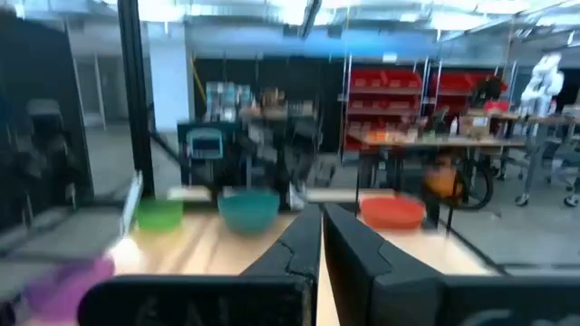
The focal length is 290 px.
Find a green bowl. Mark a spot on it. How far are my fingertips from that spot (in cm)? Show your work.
Where the fingertips would meet: pixel (319, 215), depth ≈ 10.9 cm
Green bowl: pixel (158, 214), depth ≈ 74.4 cm
Forward = object depth − fingertip depth = 74.4 − 10.9 = 63.5 cm
Right of the fingertips ≈ -35.1 cm
Down from the fingertips ≈ 10.6 cm
Straight-line distance = √(forward² + right² + down²) = √(63.5² + (-35.1)² + 10.6²) = 73.3 cm
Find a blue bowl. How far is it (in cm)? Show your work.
Position in the image: (245, 222)
Edges: (220, 212), (277, 212)
Apparent size = 277 − 220 = 57 px
True size ≈ 12.9 cm
Depth = focal length × true size / apparent size = 290 × 12.9 / 57 = 65.6 cm
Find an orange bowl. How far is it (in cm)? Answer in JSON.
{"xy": [397, 206], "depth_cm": 72.6}
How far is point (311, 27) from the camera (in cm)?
420.7
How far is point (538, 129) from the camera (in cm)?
305.5
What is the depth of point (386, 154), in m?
3.108
